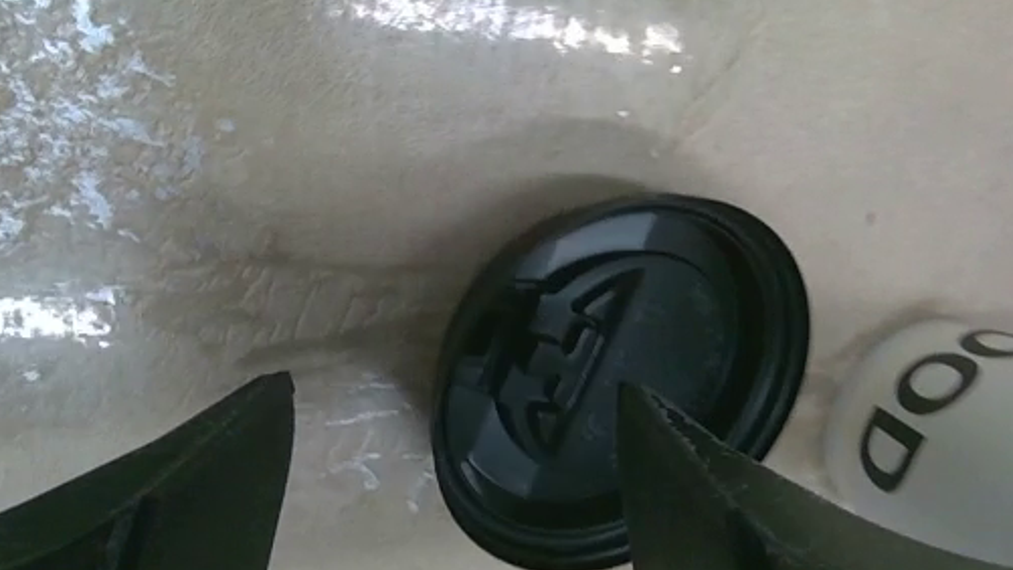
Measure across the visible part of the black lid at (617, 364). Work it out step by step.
True size ≈ 9.5 cm
Edges: (444, 495), (782, 240)
Apparent size = sqrt((782 - 444)^2 + (495 - 240)^2) = 423 px
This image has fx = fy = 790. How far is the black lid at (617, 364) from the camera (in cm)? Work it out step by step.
Depth = focal length * true size / apparent size = 790 * 9.5 / 423 = 17.7 cm
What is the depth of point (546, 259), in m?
0.170
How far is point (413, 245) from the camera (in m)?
0.168
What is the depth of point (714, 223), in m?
0.175
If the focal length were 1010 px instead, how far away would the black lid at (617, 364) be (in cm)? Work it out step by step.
Depth = focal length * true size / apparent size = 1010 * 9.5 / 423 = 22.7 cm
